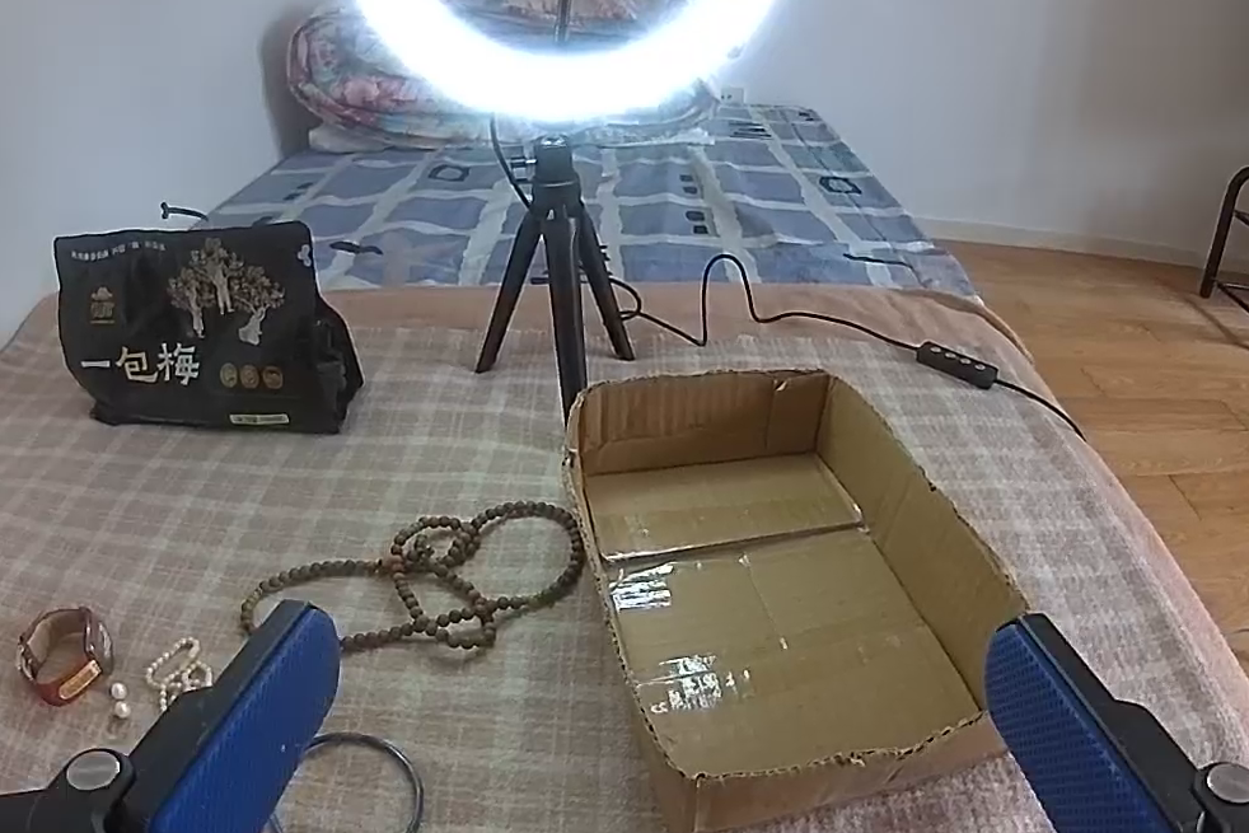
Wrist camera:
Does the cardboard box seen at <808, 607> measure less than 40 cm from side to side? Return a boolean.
True
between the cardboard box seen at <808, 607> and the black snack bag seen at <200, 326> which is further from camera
The black snack bag
